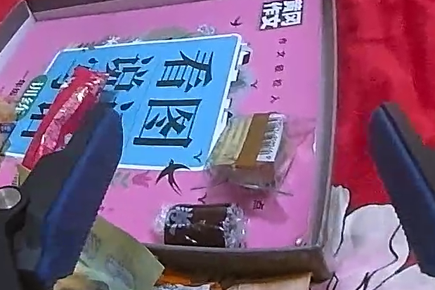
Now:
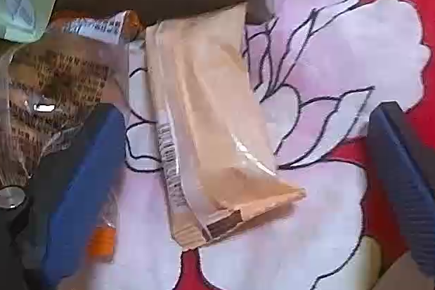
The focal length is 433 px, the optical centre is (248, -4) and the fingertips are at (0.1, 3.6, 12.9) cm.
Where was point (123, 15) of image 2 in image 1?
[208, 286]
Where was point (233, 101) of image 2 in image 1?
out of view
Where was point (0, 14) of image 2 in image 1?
[102, 273]
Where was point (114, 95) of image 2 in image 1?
out of view
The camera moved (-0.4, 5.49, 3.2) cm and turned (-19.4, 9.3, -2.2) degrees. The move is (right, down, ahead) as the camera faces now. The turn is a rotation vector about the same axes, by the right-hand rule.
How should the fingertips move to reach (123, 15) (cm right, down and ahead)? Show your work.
Same point in image 1: (208, 286)
Lens distortion: too large to triangulate
Depth by eye ≈ 13.8 cm
Right of the camera = (x − centre x) × depth / focal length = (123 − 248) × 13.8 / 433 = -4.0 cm
Down from the camera = (y − centre y) × depth / focal length = (15 − (-4)) × 13.8 / 433 = 0.6 cm
Offset = (right, down, depth) − fingertips = (-4.0, 0.6, 13.8) − (0.1, 3.6, 12.9) = (-4.1, -3.0, 0.9) cm
Between the fingers? no
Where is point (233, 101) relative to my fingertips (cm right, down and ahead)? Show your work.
Same point in image 1: out of view, so can't triangulate
Depth by eye ≈ 12.0 cm
Right of the camera = (x − centre x) × depth / focal length = (233 − 248) × 12.0 / 433 = -0.4 cm
Down from the camera = (y − centre y) × depth / focal length = (101 − (-4)) × 12.0 / 433 = 2.9 cm
Offset = (right, down, depth) − fingertips = (-0.4, 2.9, 12.0) − (0.1, 3.6, 12.9) = (-0.5, -0.7, -0.9) cm
Between the fingers? yes
